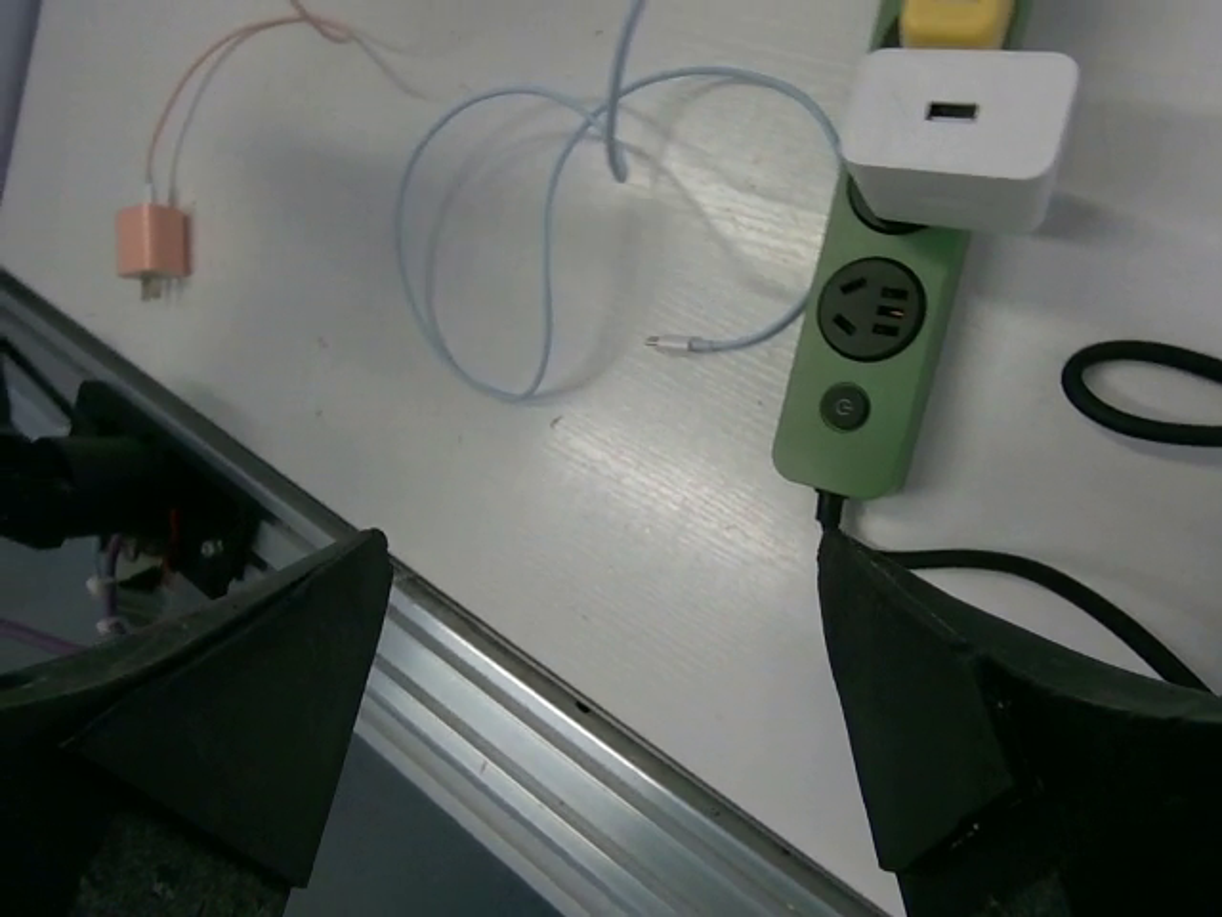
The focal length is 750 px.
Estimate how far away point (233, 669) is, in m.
0.092
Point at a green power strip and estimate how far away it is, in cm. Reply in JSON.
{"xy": [884, 285], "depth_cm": 25.8}
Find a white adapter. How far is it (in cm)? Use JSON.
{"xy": [951, 134], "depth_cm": 19.2}
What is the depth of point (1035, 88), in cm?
18.4
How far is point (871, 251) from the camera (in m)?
0.262
